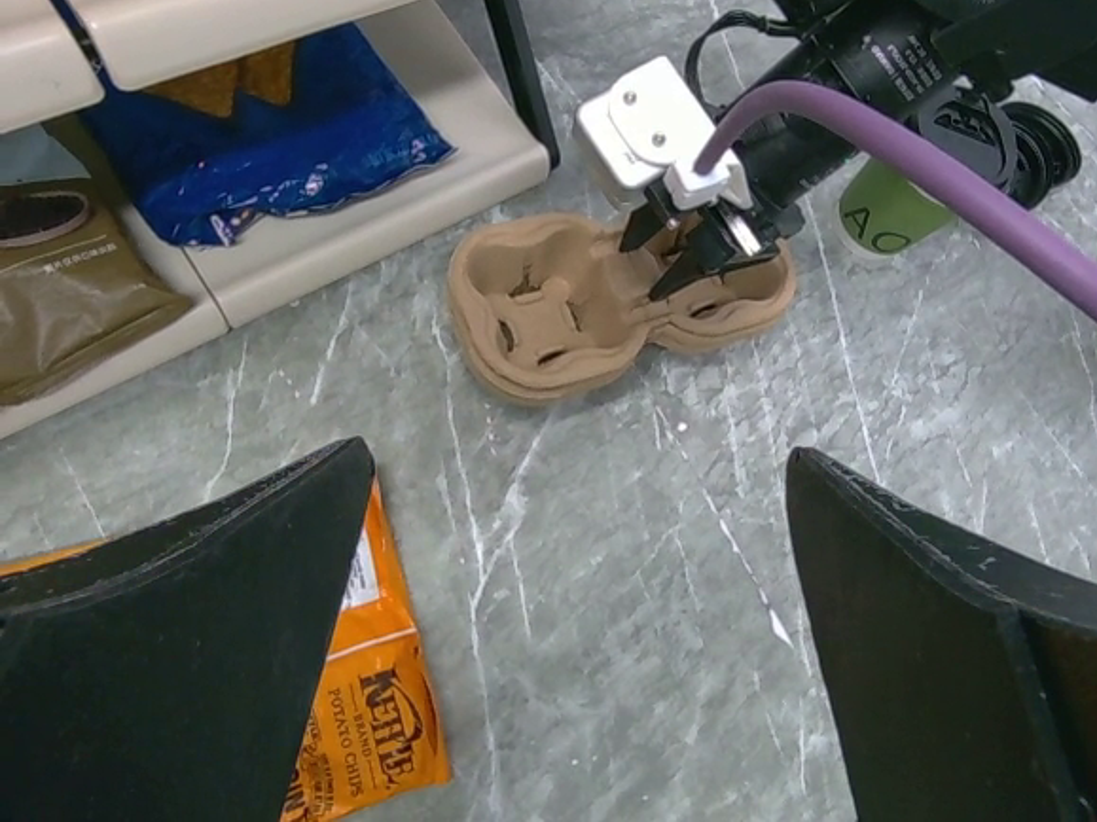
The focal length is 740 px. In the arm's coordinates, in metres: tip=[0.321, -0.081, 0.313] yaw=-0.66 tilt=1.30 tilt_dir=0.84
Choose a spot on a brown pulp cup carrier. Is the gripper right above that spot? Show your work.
Brown pulp cup carrier: at (554, 311)
Going straight down, the gripper lands at: (458, 606)
Gap right in the image ≈ 0.041 m
Gap up in the image ≈ 0.177 m
Image right, in the arm's axes = (cos(yaw), sin(yaw)) = (cos(-0.66), sin(-0.66)) = (0.790, -0.613)
Image up, in the arm's axes = (-sin(yaw), cos(yaw)) = (0.613, 0.790)
Move = gap right × image right + gap up × image up = 0.041 × (0.790, -0.613) + 0.177 × (0.613, 0.790) = (0.141, 0.115) m
Goal = tip + move = (0.321, -0.081) + (0.141, 0.115) = (0.462, 0.034) m
Distance to move = √(0.141² + 0.115²) = 0.182 m
Lined up (within 0.02 m)? 0.182 ≥ 0.02, so no
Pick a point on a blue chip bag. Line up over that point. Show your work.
Blue chip bag: at (199, 173)
Going straight down, the gripper lands at: (458, 606)
Gap right in the image ≈ -0.163 m
Gap up in the image ≈ 0.207 m
Image right, in the arm's axes = (cos(yaw), sin(yaw)) = (cos(-0.66), sin(-0.66)) = (0.790, -0.613)
Image up, in the arm's axes = (-sin(yaw), cos(yaw)) = (0.613, 0.790)
Move = gap right × image right + gap up × image up = -0.163 × (0.790, -0.613) + 0.207 × (0.613, 0.790) = (-0.002, 0.263) m
Goal = tip + move = (0.321, -0.081) + (-0.002, 0.263) = (0.319, 0.182) m
Distance to move = √((-0.002)² + 0.263²) = 0.263 m
Lined up before the move (within 0.02 m)? 0.263 ≥ 0.02, so no
